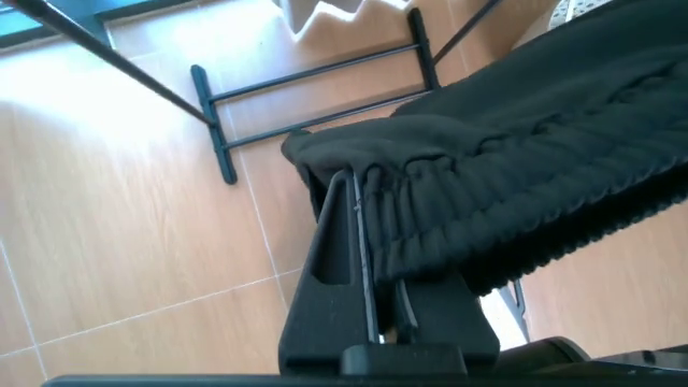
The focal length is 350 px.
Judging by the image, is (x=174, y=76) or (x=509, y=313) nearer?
(x=509, y=313)

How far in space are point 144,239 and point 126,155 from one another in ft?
0.970

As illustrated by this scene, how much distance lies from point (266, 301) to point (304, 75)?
2.629ft

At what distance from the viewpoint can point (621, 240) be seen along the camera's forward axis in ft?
4.284

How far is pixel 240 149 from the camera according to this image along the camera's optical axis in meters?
1.225

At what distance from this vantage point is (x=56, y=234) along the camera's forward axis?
1.191 metres

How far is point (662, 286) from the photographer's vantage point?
4.324 feet

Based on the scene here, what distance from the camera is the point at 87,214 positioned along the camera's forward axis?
1.197 meters

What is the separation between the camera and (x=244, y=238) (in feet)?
4.036

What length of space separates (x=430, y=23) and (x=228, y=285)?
117.5 centimetres

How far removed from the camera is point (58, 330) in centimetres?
118.9

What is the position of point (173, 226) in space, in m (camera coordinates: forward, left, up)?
(1.216, 0.579, -0.115)

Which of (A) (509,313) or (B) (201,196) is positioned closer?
(A) (509,313)

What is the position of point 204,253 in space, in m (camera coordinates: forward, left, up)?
(1.222, 0.473, -0.209)

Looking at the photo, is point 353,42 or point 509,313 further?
point 353,42

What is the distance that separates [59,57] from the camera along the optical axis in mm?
1181

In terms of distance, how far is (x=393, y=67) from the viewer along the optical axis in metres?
1.251

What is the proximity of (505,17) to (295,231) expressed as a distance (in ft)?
3.565

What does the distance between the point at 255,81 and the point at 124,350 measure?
1.036 metres

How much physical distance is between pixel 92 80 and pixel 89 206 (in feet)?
1.422

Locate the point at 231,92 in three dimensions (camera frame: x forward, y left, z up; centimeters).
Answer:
(119.6, 37.1, 34.2)
